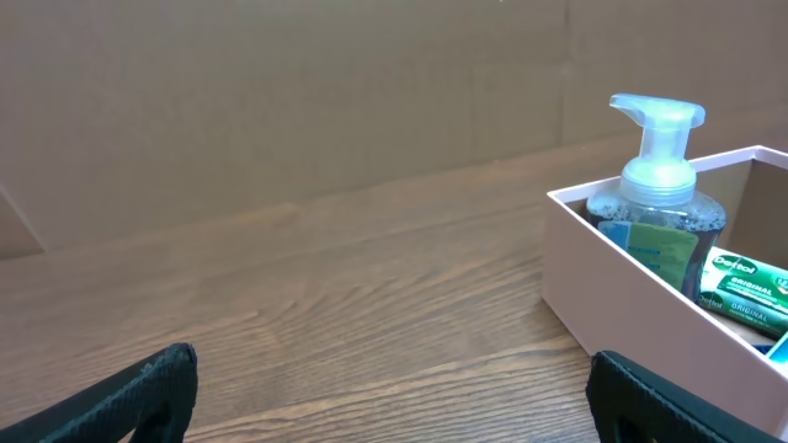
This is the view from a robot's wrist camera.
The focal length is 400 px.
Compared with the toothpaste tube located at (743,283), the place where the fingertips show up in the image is lower.
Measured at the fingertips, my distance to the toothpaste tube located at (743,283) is 328 mm.
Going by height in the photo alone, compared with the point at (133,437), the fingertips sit higher.
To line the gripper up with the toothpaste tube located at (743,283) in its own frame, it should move 260 mm right and 99 mm down.
